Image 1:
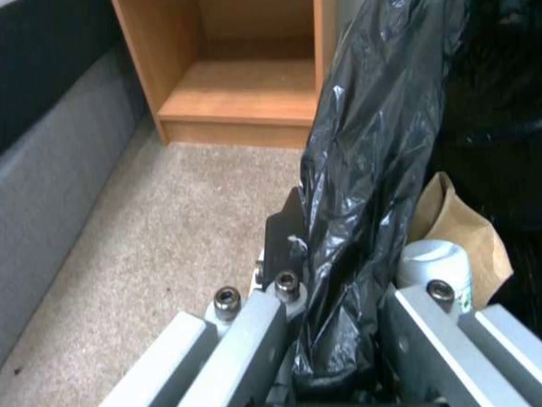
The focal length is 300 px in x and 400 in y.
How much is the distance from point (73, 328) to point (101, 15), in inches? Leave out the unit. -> 17.9
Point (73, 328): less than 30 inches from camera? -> yes
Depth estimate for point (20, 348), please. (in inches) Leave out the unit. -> 18.6
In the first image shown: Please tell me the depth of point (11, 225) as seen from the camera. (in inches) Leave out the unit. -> 17.7
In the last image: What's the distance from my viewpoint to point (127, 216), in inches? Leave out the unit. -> 24.1
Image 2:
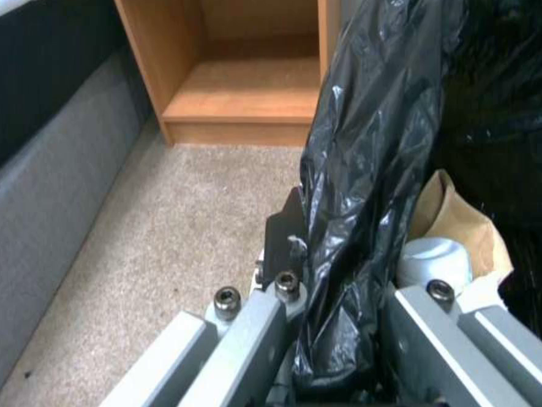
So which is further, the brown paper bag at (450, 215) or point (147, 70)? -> point (147, 70)
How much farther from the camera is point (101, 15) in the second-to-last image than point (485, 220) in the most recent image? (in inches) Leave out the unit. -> 13.9
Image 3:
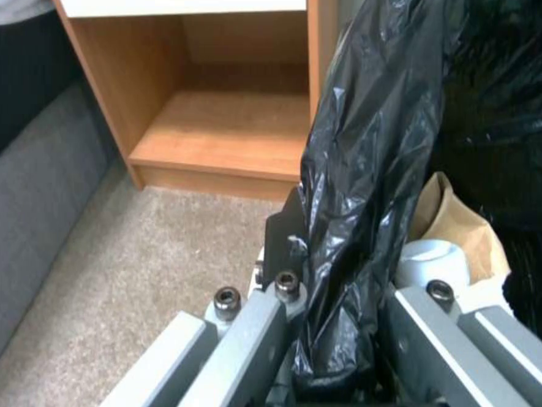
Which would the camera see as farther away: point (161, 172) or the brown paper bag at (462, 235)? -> point (161, 172)
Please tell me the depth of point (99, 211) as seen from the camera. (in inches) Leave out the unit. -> 24.3
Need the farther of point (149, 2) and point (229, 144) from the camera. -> point (229, 144)
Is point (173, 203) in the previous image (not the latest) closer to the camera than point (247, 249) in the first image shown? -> no
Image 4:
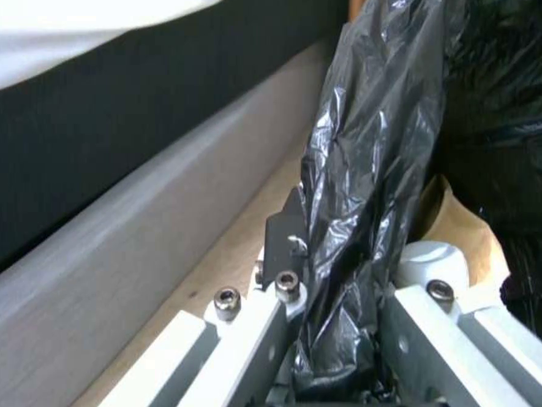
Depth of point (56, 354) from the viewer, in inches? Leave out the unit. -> 14.4
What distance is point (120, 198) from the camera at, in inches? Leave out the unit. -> 15.1
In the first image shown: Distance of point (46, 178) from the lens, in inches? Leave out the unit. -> 19.9
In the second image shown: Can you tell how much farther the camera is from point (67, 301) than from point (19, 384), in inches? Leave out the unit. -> 2.9
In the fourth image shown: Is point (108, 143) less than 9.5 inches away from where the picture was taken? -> no
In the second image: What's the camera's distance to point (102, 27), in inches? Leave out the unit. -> 23.3
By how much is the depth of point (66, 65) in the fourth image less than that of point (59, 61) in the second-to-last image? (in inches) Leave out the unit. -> 8.6
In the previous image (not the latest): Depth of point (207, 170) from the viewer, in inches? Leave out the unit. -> 22.0
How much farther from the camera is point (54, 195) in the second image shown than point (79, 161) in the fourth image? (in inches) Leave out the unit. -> 6.8
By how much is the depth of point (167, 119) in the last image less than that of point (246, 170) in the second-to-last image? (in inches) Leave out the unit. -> 5.0
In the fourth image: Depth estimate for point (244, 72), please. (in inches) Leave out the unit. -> 19.8
